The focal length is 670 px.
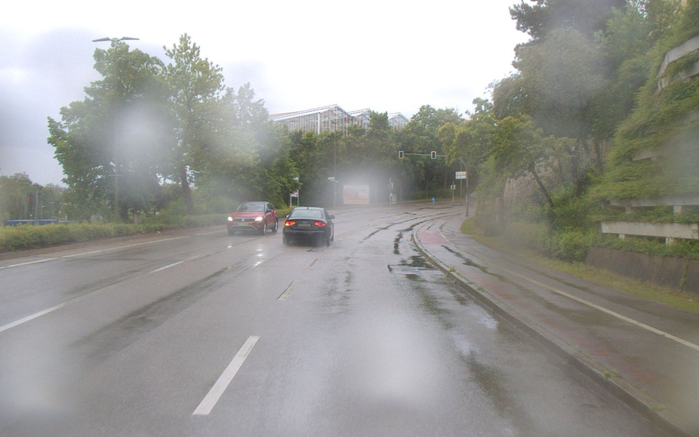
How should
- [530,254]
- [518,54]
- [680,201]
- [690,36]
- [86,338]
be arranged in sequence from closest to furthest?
[86,338], [680,201], [690,36], [530,254], [518,54]

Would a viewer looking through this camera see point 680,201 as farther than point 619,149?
No

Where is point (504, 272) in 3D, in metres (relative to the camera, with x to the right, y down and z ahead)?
(3.41, 1.12, 14.78)

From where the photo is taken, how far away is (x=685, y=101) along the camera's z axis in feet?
45.6

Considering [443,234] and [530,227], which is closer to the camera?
[530,227]

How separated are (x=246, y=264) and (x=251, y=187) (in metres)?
32.3

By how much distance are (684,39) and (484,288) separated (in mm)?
8458

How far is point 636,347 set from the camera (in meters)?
6.87

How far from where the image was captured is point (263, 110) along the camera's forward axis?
5137 cm

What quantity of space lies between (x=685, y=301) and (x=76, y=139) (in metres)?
25.6

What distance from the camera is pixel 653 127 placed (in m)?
15.4

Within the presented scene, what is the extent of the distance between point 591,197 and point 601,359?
12.2 meters

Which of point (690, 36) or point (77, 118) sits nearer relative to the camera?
point (690, 36)

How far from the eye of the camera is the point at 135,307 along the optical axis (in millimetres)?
9535

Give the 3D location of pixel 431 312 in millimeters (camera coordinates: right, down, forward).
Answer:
(1215, 1314, 9940)

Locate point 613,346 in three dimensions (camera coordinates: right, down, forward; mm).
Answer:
(2753, 1270, 7011)

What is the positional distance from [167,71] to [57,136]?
262 inches

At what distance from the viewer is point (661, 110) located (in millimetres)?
14684

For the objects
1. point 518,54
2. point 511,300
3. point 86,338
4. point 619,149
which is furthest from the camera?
point 518,54

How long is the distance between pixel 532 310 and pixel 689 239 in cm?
454

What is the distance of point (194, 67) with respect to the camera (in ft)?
118

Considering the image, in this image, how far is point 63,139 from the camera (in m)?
31.9

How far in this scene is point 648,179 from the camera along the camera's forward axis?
1391cm
